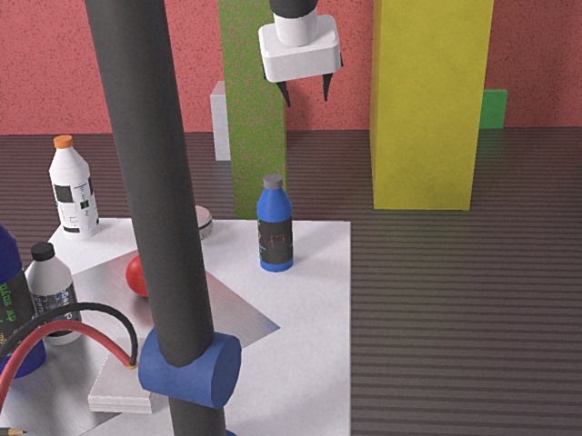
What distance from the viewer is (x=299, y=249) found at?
116.4 centimetres

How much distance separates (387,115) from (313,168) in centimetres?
64.6

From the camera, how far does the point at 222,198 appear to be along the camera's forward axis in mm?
2879

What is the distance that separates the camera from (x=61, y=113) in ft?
11.557

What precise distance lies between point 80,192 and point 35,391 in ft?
1.330

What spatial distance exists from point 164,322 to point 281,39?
36.2 centimetres

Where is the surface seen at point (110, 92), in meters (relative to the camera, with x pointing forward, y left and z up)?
(0.487, 0.131, 0.092)

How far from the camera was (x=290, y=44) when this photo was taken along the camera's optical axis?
2.535 ft

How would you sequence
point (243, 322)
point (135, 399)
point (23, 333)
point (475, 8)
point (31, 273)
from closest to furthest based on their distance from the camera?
point (23, 333) → point (135, 399) → point (31, 273) → point (243, 322) → point (475, 8)

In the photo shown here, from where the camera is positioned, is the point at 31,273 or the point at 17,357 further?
the point at 31,273

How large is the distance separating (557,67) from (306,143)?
1.302 meters

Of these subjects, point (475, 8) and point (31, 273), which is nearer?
point (31, 273)

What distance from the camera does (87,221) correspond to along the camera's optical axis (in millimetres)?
1204

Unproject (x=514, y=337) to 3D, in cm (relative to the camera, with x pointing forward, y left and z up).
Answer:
(203.1, -67.8, -36.3)

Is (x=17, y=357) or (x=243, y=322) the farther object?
(x=243, y=322)

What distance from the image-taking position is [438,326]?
2.087m

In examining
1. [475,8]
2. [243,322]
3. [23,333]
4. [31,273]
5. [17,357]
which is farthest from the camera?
[475,8]

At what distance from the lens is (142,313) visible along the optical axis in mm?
1015

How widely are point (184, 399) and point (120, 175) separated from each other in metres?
2.582

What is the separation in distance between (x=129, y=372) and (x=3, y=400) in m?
0.214

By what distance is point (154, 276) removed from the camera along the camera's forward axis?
0.576 metres

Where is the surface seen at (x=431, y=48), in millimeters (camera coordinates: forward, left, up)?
(2410, -506, 611)

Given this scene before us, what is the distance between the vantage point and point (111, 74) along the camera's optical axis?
477 millimetres
